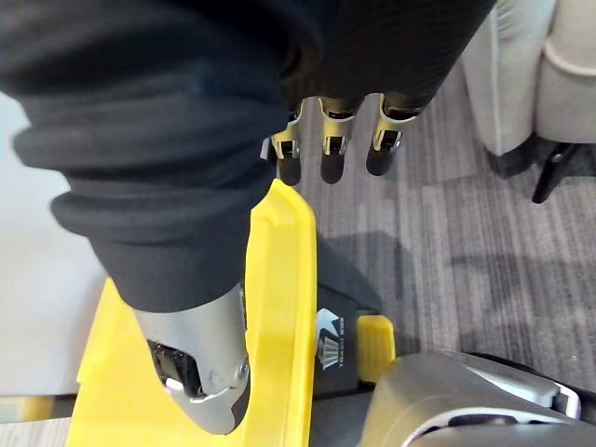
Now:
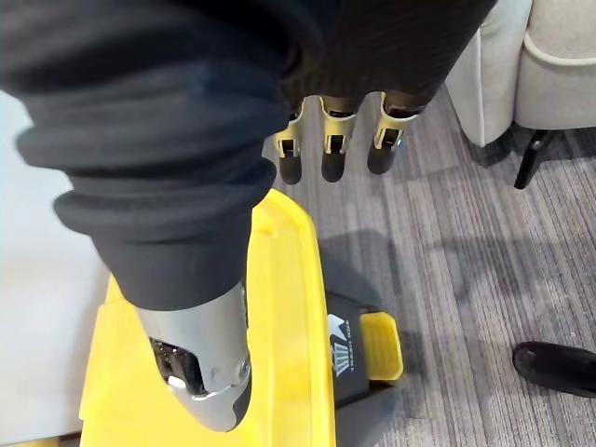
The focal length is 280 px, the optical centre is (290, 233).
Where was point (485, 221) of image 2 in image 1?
[497, 233]
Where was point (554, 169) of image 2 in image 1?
[576, 185]
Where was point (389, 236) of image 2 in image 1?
[398, 240]
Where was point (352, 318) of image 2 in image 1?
[349, 317]
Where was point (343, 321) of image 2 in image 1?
[337, 318]
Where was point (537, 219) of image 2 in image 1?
[552, 236]
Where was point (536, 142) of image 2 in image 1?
[557, 156]
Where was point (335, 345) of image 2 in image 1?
[325, 339]
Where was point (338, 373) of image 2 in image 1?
[325, 367]
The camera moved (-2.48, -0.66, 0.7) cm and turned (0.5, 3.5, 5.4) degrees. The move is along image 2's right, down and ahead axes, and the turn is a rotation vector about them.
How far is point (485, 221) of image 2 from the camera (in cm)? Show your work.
Match in image 1: (497, 233)
Lens distortion: small
With the camera's turn undone = (497, 233) rotated by (-0.5, -3.5, -5.4) degrees = (471, 218)
Shift in x = 471 - 485 = -14 px
Pixels from centre = 471 - 290 = 181 px
Depth = (focal length × move right - pixels from centre × move ahead) / shift = (280 × (-2.48) - 181 × 0.7) / (-14) = (-694.4 - 126.7) / (-14) = -821.1 / (-14) = 58.6 cm
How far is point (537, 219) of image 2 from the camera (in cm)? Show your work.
Match in image 1: (552, 236)
Lens distortion: small
With the camera's turn undone = (552, 236) rotated by (-0.5, -3.5, -5.4) degrees = (521, 216)
Shift in x = 521 - 537 = -16 px
Pixels from centre = 521 - 290 = 231 px
Depth = (focal length × move right - pixels from centre × move ahead) / shift = (280 × (-2.48) - 231 × 0.7) / (-16) = (-694.4 - 161.7) / (-16) = -856.1 / (-16) = 53.5 cm
